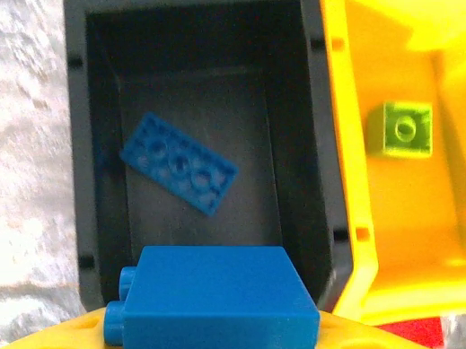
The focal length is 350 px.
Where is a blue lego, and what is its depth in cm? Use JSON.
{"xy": [192, 172], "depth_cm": 21.1}
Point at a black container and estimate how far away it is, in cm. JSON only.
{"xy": [226, 61], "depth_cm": 22.7}
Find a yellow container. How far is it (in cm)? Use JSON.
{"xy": [404, 39], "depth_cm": 21.4}
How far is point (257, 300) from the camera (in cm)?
6.9
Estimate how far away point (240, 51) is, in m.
0.216
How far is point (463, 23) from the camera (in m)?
0.208
